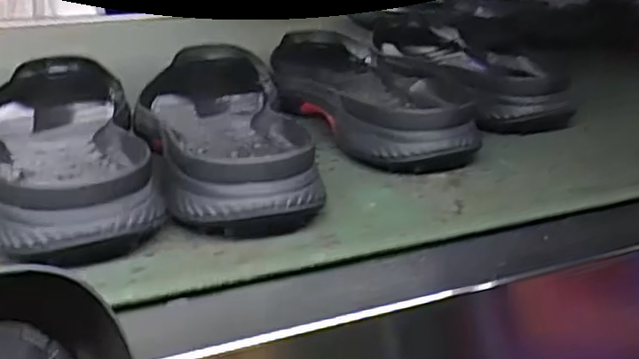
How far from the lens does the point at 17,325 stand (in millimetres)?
208

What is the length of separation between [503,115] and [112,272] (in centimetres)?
32.3

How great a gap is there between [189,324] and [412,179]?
205 millimetres

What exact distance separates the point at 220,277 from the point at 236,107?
9.06 inches

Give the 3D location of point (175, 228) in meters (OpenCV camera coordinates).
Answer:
(-0.081, 0.028, 0.384)

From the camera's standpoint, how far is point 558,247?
35.2 centimetres

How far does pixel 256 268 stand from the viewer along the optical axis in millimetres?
347

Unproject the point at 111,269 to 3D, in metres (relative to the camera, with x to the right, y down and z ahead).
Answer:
(-0.103, 0.045, 0.340)

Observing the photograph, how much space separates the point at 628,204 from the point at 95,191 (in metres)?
0.30

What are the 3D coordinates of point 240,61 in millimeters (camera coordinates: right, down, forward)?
(-70, -105, 610)

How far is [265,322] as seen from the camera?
0.976 ft

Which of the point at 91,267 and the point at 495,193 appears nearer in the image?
the point at 91,267

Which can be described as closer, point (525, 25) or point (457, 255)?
point (457, 255)

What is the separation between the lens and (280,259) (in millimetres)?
355

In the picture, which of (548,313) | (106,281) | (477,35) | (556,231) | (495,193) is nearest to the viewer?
(106,281)

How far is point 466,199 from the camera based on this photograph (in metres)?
0.42

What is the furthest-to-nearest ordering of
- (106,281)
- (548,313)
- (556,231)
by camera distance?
(548,313)
(556,231)
(106,281)

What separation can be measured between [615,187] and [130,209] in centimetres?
30.3

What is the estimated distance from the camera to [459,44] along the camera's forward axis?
0.76 metres

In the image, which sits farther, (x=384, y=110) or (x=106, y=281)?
(x=384, y=110)

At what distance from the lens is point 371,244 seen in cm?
37.0

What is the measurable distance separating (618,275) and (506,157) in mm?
446

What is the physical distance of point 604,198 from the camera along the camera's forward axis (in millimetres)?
418
